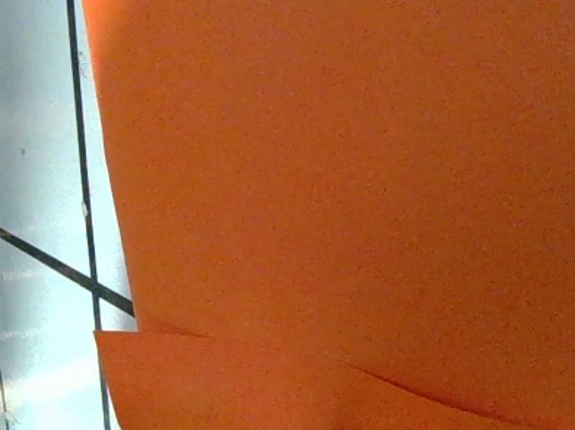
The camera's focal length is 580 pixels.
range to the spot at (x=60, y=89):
0.149 m.
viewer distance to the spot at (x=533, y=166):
0.061 m.
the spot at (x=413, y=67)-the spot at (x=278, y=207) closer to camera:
The spot at (x=413, y=67).
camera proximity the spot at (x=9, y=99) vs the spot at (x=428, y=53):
The spot at (x=428, y=53).
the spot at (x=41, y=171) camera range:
0.168 m.
